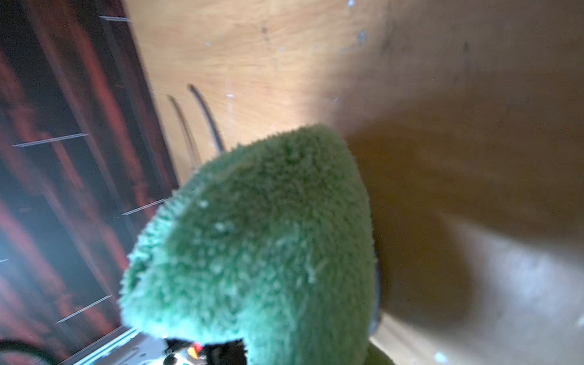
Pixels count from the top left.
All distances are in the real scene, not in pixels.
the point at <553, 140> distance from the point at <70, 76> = 77 centimeters
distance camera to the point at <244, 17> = 16 centimeters
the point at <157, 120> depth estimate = 65 centimeters
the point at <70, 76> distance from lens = 51 centimeters
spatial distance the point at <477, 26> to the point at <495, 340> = 11 centimeters
